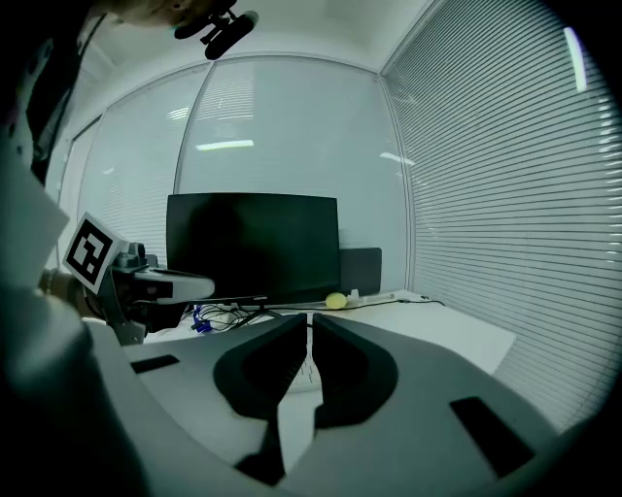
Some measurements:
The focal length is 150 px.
further back: pixel (x=362, y=146) or pixel (x=428, y=184) = pixel (x=362, y=146)
3D dist pixel (x=428, y=184) to pixel (x=419, y=254) = 14.8 inches
depth reading for pixel (x=431, y=184) = 22.9 inches
Euclidean pixel (x=363, y=120)–pixel (x=431, y=184) = 21.1 inches
pixel (x=274, y=292)/pixel (x=363, y=120) farther from lens = pixel (x=363, y=120)
depth of pixel (x=352, y=234) = 28.0 inches
